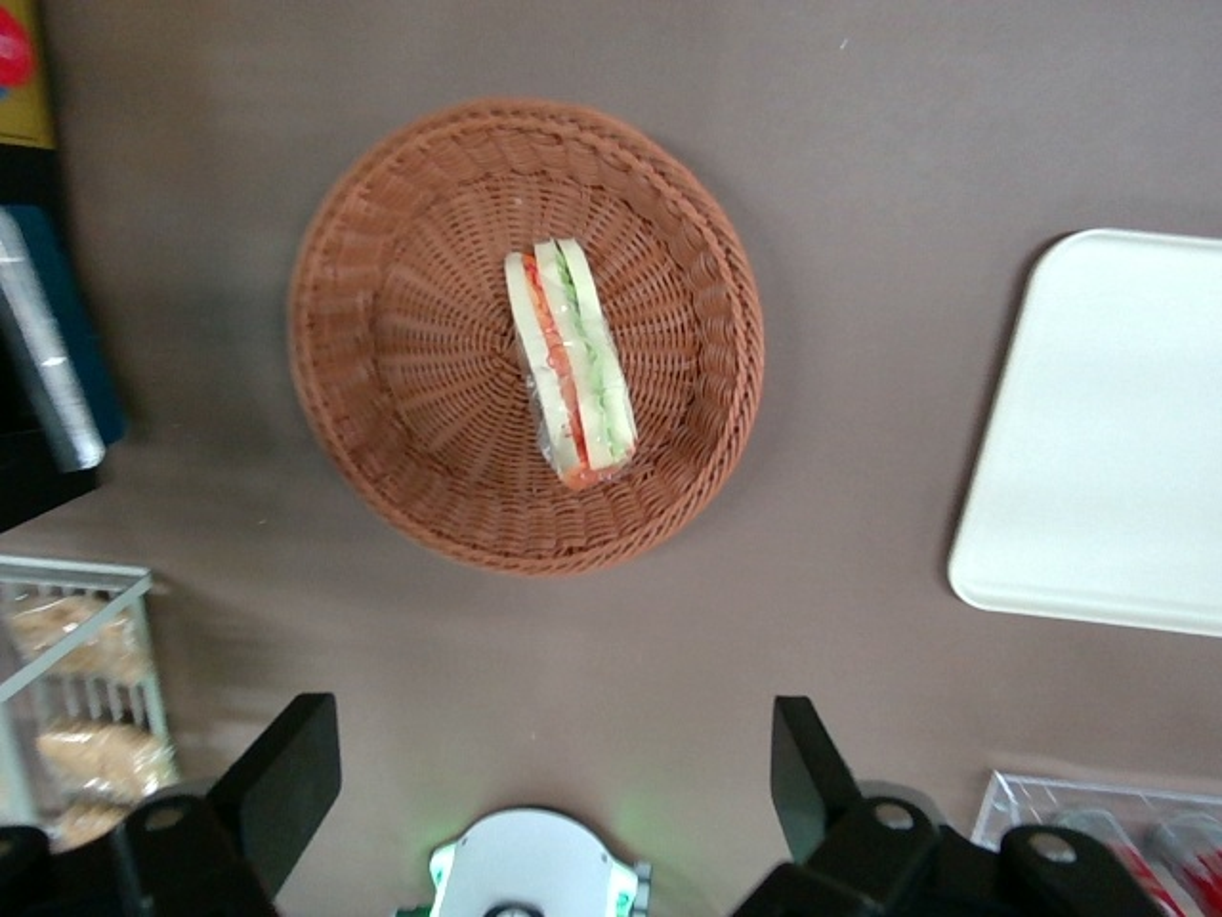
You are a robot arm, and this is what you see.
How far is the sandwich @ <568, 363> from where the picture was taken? Roughly 40.8 cm from the viewpoint.
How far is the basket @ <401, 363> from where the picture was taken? Roughly 50.3 cm from the viewpoint.
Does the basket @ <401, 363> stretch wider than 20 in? No
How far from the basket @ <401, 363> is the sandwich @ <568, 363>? It comes to 15.3 cm.
